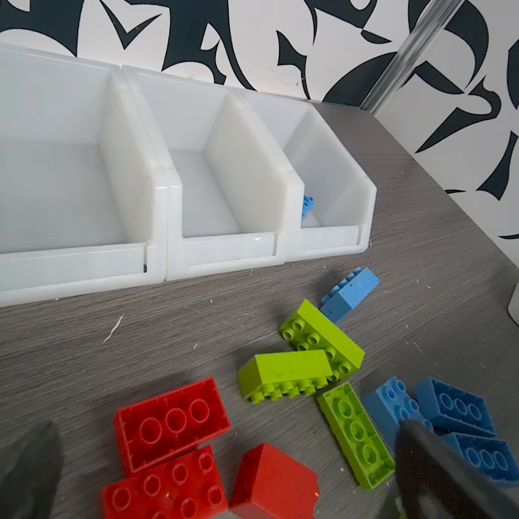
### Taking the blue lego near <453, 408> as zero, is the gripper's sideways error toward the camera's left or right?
left

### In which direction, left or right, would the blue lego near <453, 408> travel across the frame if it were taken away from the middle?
right

